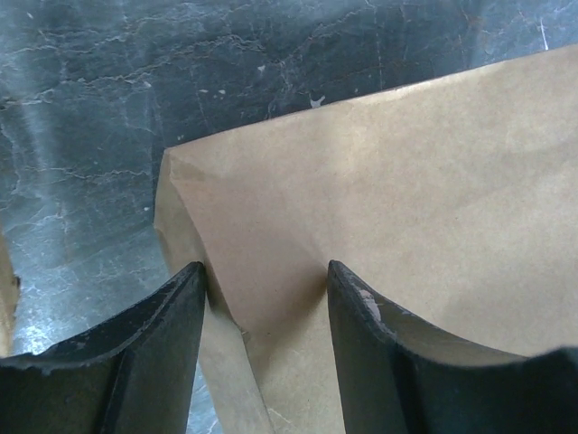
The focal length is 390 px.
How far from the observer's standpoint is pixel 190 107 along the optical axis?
0.690ft

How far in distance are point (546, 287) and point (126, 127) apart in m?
0.207

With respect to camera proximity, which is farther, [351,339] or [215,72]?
[215,72]

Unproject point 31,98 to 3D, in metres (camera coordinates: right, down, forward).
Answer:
(-0.117, -0.054, 0.171)

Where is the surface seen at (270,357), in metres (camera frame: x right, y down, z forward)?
(-0.006, 0.044, 0.123)

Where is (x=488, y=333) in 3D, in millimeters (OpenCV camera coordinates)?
(76, 44, 152)

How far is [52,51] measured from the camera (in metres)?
0.166

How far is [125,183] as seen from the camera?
0.700 feet

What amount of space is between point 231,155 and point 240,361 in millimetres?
70

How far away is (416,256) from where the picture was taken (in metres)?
0.150

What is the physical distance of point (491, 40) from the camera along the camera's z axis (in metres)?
0.301

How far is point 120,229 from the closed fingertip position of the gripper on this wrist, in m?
0.120

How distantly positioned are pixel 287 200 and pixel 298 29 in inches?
5.03

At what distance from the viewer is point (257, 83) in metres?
0.223

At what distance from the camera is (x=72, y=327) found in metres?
0.244

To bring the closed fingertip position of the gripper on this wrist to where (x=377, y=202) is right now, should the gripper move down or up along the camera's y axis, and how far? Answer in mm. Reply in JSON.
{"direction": "up", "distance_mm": 24}

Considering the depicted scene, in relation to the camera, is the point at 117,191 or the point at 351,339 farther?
the point at 117,191

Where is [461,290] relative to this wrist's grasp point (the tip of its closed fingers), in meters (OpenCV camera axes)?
(0.075, 0.009, 0.004)

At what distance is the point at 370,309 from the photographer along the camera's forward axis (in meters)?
0.095

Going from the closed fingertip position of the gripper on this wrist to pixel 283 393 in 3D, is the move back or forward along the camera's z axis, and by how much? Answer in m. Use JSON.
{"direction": "back", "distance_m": 0.027}

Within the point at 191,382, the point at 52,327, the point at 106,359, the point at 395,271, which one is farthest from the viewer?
the point at 52,327

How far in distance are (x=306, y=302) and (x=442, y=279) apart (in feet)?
0.184

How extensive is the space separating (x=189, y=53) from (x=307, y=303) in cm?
14.1

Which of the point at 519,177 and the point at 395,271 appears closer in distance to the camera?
the point at 395,271

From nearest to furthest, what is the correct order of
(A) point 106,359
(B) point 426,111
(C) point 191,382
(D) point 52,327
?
(A) point 106,359, (C) point 191,382, (B) point 426,111, (D) point 52,327

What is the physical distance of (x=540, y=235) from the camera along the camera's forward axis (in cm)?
16.9

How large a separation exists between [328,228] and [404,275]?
34 mm
